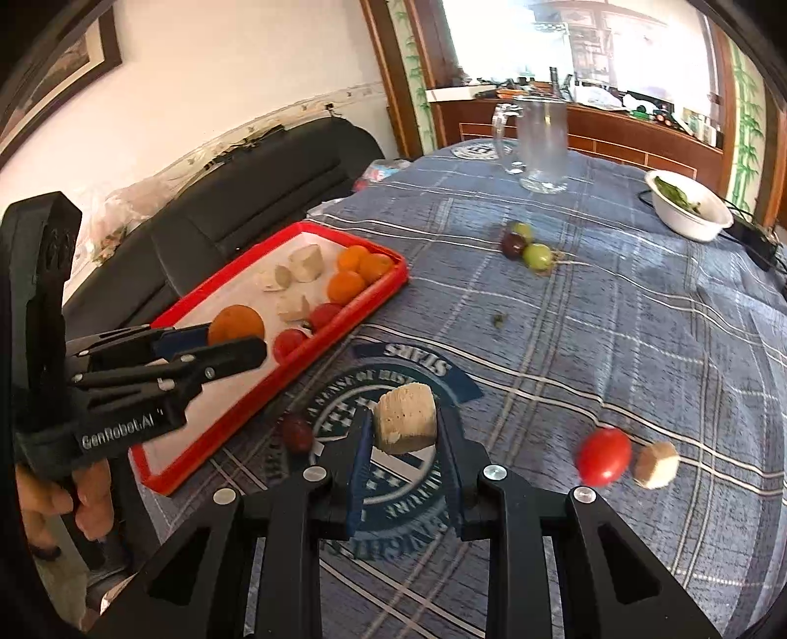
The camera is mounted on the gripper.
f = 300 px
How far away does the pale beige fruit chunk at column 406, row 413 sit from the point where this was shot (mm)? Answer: Approx. 112 mm.
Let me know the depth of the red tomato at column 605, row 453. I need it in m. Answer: Approx. 0.126 m.
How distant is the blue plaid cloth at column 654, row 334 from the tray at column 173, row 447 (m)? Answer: Approx. 0.420 m.
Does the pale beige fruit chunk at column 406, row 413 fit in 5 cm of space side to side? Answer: Yes.
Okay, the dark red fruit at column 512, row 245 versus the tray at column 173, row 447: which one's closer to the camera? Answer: The tray.
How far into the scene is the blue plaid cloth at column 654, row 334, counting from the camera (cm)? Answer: Approx. 18.6 cm.
